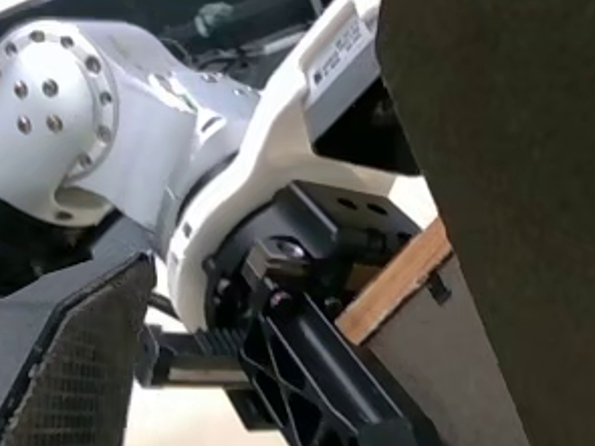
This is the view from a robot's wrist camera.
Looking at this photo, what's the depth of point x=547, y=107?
Around 8.3 cm.
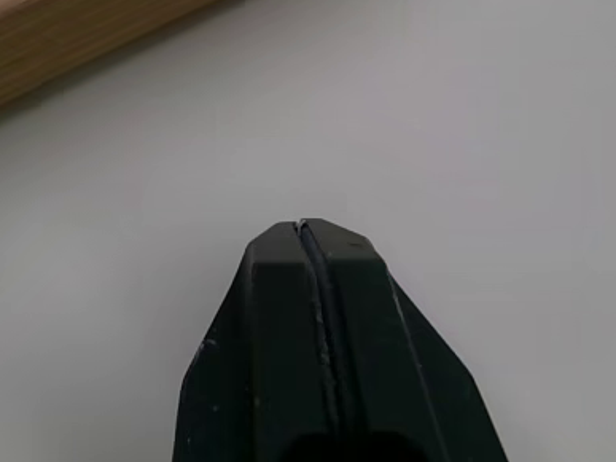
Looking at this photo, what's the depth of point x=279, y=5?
Around 12.8 cm.
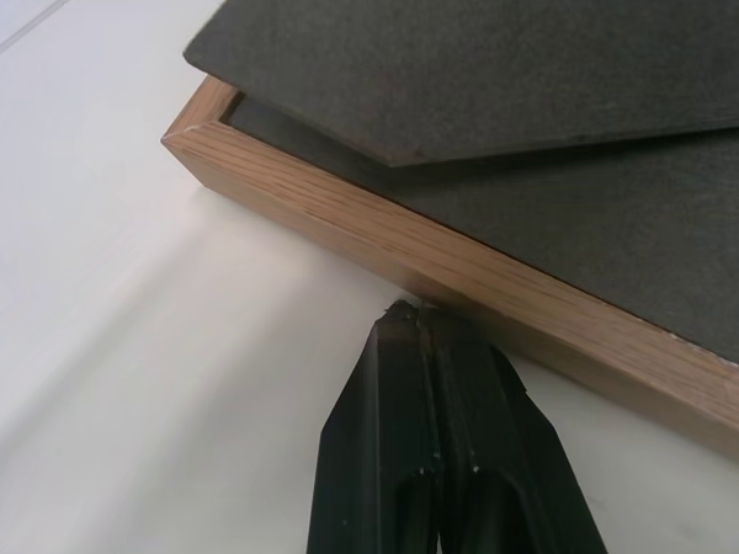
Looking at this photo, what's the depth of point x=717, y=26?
Around 7.8 cm.
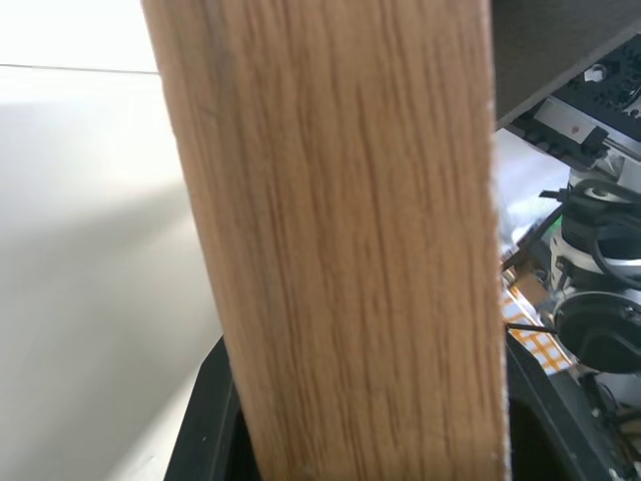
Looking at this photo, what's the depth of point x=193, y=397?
Around 6.8 cm.
